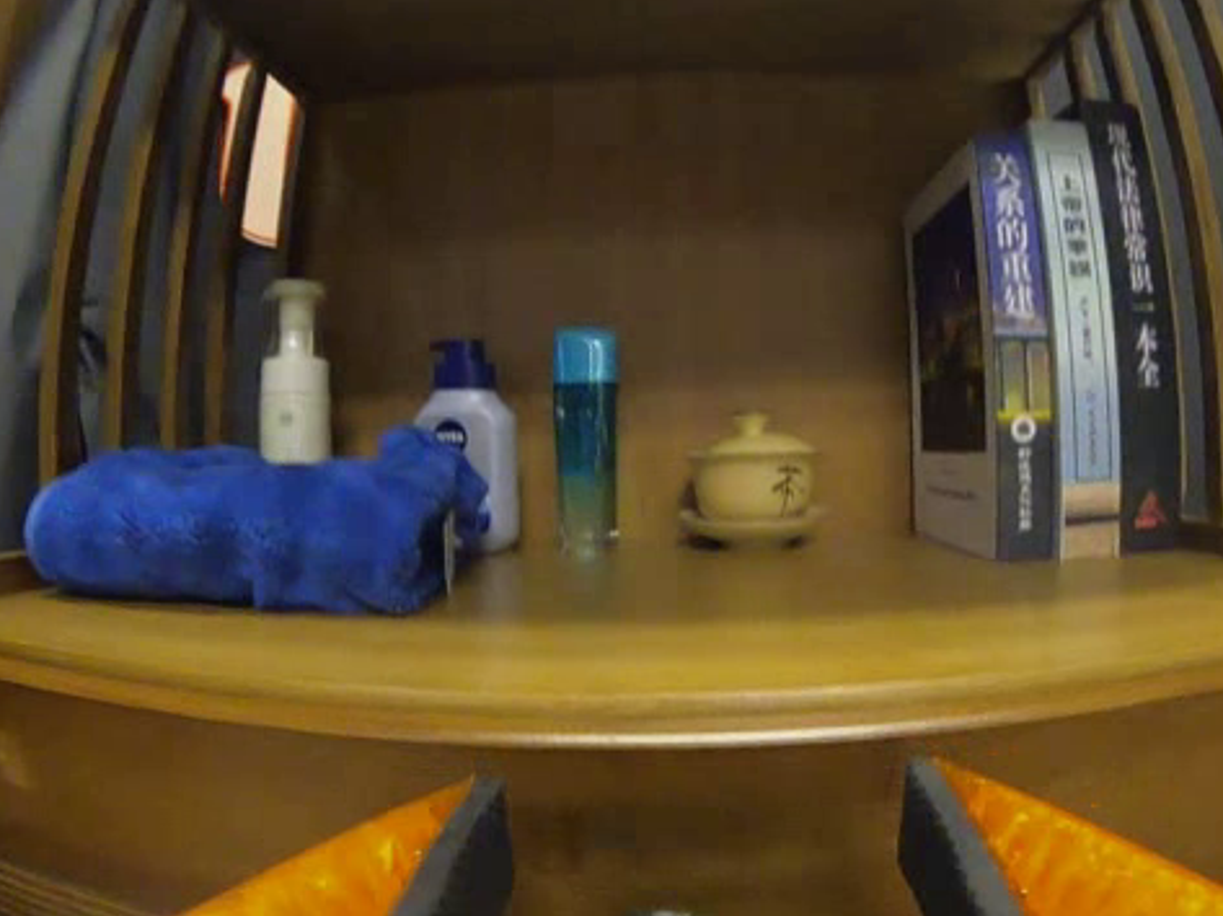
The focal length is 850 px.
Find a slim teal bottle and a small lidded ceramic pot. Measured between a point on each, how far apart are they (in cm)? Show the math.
Slim teal bottle: at (585, 441), depth ≈ 50.1 cm
Small lidded ceramic pot: at (753, 479), depth ≈ 48.9 cm
Gap in the image plane ≈ 10.2 cm
Depth gap = 50.1 - 48.9 = 1.2 cm
Distance = sqrt(gap in the image plane^2 + depth gap^2) = sqrt(10.2^2 + 1.2^2) = 10.3 cm
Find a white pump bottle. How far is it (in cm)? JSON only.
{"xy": [293, 376], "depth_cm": 48.3}
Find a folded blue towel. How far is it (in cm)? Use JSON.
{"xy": [239, 526], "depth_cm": 27.3}
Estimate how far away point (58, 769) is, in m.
0.198
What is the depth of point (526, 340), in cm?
57.9
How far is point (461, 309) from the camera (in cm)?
57.8
